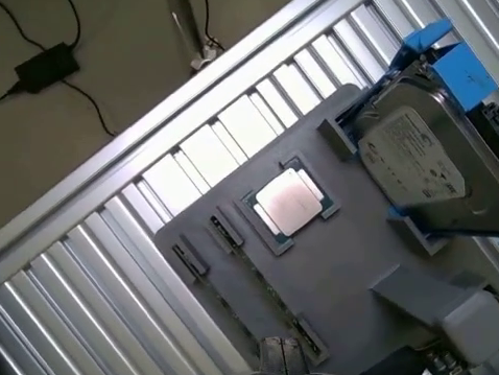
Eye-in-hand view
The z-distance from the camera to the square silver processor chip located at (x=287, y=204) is 31.8 cm.
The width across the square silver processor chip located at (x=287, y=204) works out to 4.9 cm.
